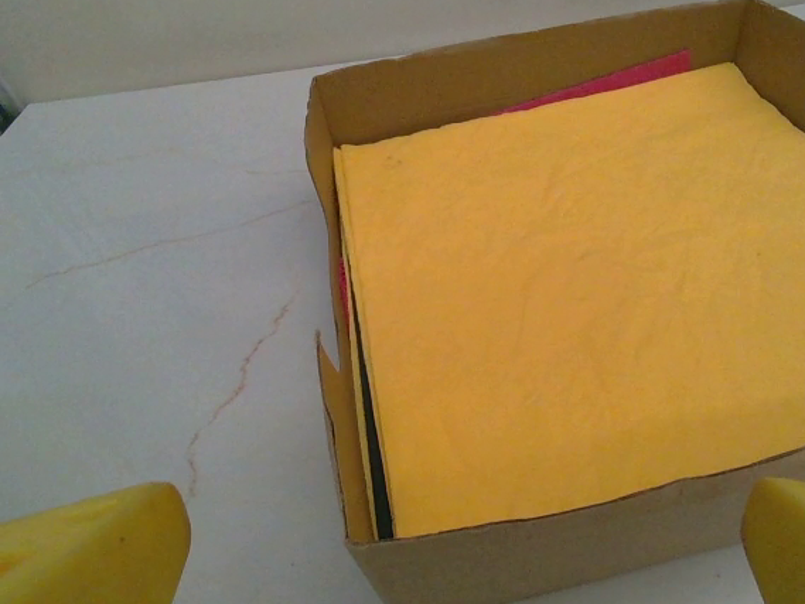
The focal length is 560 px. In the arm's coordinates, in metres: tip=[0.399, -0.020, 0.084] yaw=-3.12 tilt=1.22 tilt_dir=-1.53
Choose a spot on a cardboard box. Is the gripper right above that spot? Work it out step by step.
Cardboard box: at (423, 587)
Where the gripper would land: (470, 554)
Offset right in the picture ~ -0.011 m
Offset up in the picture ~ 0.000 m
Picture right, in the arm's axes = (cos(yaw), sin(yaw)) = (cos(-3.12), sin(-3.12)) = (-1.000, -0.022)
Picture up, in the arm's axes = (-sin(yaw), cos(yaw)) = (0.022, -1.000)
Move = offset right * picture right + offset up * picture up = -0.011 * (-1.000, -0.022) + 0.000 * (0.022, -1.000) = (0.011, 0.000) m
New position = tip + move = (0.399, -0.020) + (0.011, 0.000) = (0.410, -0.020) m
Distance to move = sqrt(0.011**2 + 0.000**2) = 0.011 m
Lined up (within 0.02 m)? 0.011 < 0.02, so yes
